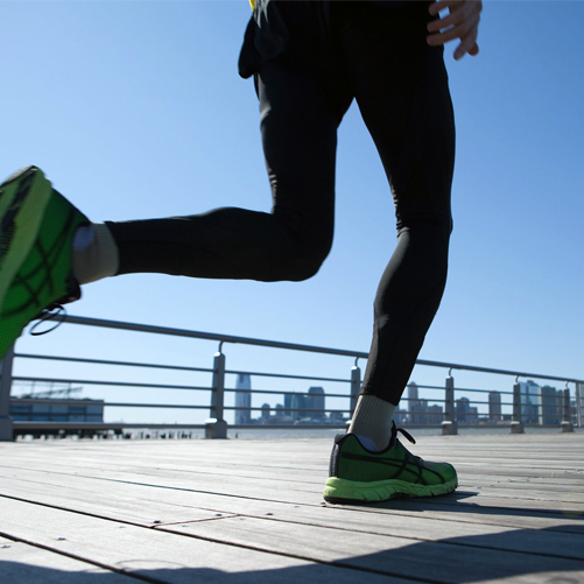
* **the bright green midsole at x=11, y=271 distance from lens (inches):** 36.4
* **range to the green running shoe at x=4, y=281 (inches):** 36.3
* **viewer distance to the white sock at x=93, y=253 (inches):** 38.8
